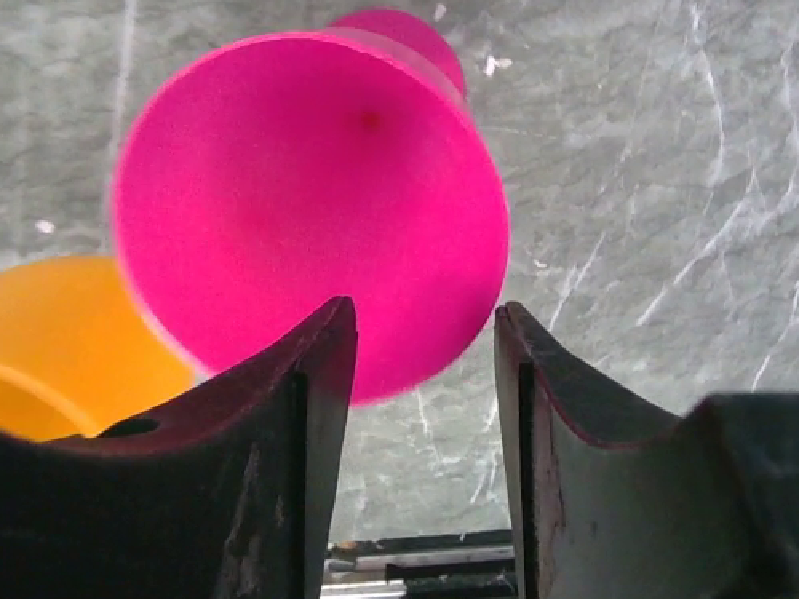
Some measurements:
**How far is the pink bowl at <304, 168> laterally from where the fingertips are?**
left 1.4 in

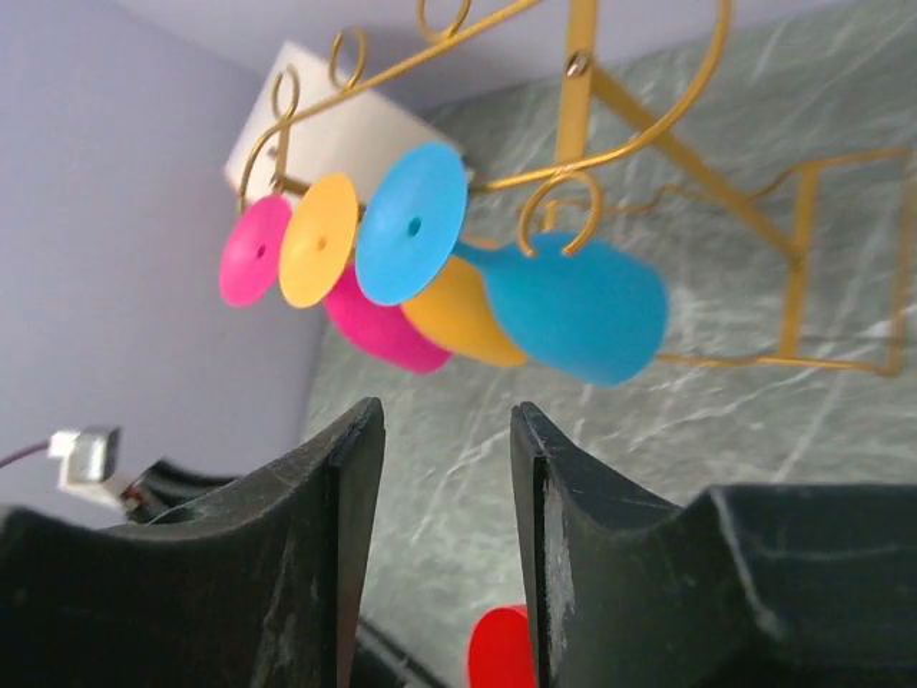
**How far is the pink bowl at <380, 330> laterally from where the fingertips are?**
left 2.4 in

